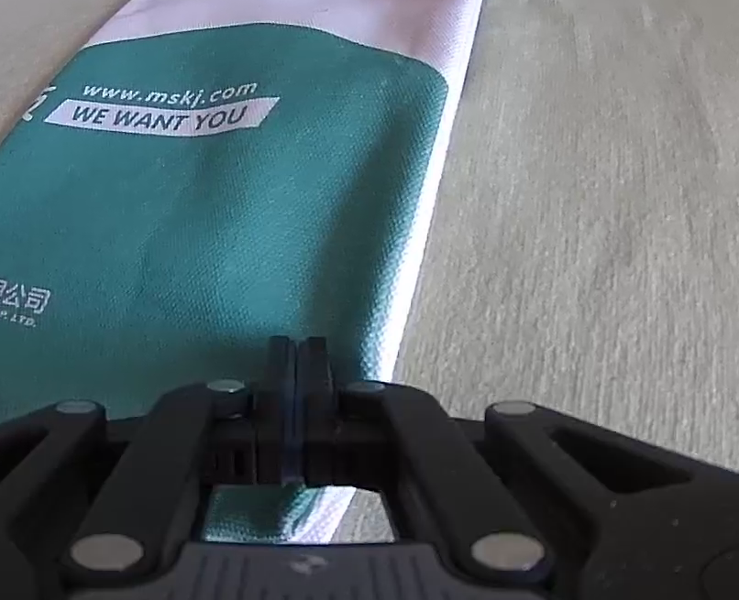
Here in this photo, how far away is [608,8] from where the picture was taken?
0.31 meters

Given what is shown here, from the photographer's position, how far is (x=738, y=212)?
0.759 ft

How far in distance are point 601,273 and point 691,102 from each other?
0.10 m

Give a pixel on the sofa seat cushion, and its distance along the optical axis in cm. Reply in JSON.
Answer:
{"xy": [735, 172], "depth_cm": 24.2}

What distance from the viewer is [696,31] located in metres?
0.30

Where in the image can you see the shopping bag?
(249,154)

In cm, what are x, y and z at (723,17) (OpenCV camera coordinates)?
(18.9, -13.8, 30.1)

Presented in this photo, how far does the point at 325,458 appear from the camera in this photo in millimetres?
100

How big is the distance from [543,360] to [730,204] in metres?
0.10

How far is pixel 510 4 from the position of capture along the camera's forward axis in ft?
1.05

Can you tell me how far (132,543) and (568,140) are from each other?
9.51 inches

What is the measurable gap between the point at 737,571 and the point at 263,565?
44mm

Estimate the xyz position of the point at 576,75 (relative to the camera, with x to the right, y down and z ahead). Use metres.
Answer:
(0.094, -0.097, 0.284)

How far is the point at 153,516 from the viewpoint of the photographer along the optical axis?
66 millimetres

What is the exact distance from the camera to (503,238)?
0.24 metres

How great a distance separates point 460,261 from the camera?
23.2 cm
